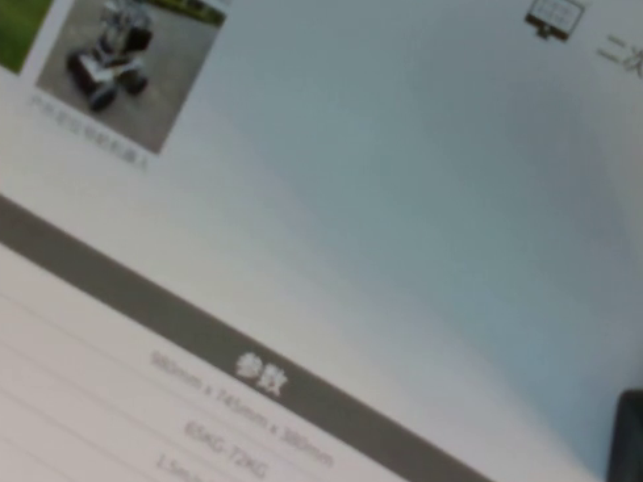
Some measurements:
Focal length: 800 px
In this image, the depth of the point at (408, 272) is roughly 127 millimeters.
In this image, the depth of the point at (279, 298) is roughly 132 millimeters.
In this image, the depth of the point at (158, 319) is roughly 136 millimeters.
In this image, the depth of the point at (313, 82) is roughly 129 millimeters.
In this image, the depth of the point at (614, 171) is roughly 120 millimeters.
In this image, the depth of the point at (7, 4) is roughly 139 millimeters.
